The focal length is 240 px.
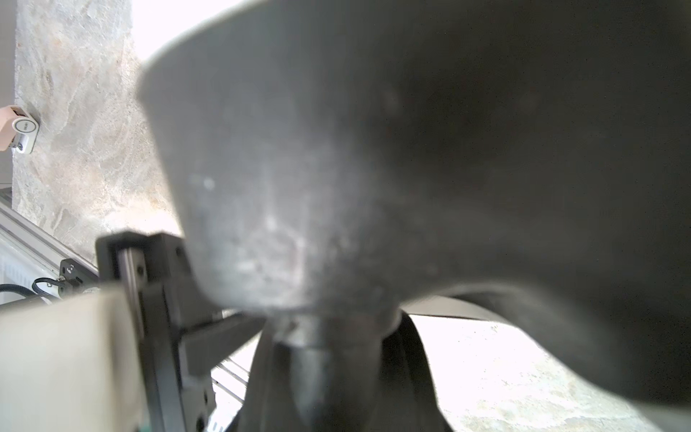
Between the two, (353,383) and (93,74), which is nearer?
(353,383)

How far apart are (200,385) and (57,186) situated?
1.554 feet

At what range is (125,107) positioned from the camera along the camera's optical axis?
32.1 centimetres

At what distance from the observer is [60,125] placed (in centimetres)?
36.1

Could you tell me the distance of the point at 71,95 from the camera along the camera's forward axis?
0.345 metres

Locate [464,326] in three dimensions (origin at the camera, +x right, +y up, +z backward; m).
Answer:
(0.134, -0.090, -0.247)

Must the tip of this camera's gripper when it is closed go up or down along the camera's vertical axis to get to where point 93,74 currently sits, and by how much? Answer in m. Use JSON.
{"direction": "up", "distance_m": 0.252}

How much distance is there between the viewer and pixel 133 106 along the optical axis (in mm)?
318

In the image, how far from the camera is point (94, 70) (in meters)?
0.326

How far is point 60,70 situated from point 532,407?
703mm

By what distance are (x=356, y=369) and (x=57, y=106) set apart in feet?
1.800

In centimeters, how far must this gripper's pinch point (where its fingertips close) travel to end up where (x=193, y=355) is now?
7.5

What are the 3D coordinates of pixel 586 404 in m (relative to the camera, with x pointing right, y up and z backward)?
(0.240, -0.150, -0.227)

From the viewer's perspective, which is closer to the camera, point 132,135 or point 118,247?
point 118,247

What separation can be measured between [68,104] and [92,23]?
112 mm

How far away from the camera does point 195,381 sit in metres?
0.122

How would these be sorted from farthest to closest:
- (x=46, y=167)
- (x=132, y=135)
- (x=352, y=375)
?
(x=46, y=167) > (x=132, y=135) > (x=352, y=375)

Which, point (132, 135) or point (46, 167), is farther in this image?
point (46, 167)

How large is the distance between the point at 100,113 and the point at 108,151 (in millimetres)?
48

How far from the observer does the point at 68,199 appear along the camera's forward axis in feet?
1.261

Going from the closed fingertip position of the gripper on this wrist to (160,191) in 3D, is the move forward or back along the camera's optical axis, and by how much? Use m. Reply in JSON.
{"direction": "forward", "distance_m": 0.235}

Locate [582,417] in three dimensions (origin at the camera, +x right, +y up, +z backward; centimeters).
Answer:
(23.9, -16.4, -23.0)

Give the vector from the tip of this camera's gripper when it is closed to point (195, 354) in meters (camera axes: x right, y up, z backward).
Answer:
(-0.068, -0.007, -0.029)

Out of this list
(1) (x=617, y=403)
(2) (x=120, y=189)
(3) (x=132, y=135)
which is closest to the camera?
(1) (x=617, y=403)

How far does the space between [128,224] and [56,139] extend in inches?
6.73

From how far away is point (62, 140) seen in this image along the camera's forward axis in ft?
1.199

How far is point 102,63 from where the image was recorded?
1.048 feet
